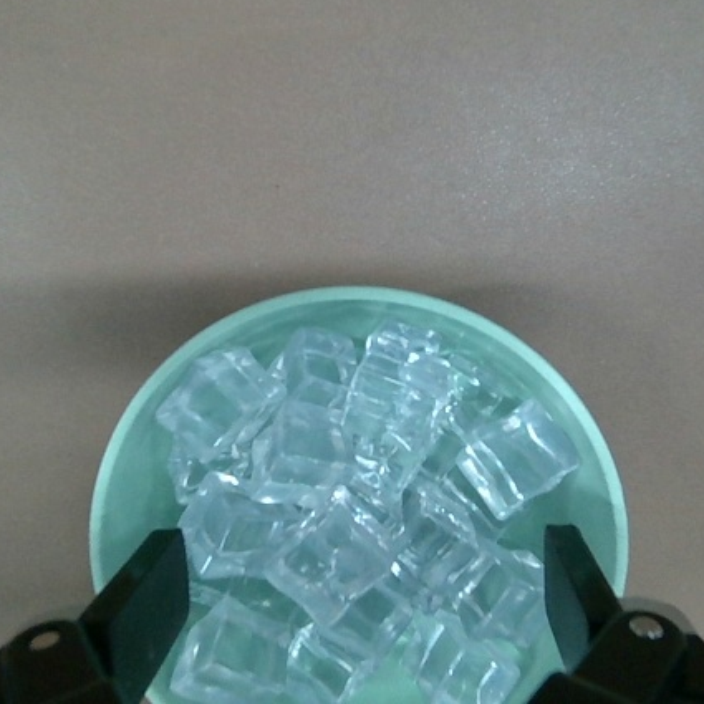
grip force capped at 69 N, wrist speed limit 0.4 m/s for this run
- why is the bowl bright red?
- it's not red, it's pale green
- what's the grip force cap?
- 69 N
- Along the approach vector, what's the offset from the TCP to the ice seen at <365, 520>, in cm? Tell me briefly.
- 1.3 cm ahead.
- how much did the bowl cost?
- Can't tell the price from a photo.
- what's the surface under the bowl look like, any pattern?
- It's a plain brownish-grey with a fine speckled grain and no bold pattern.
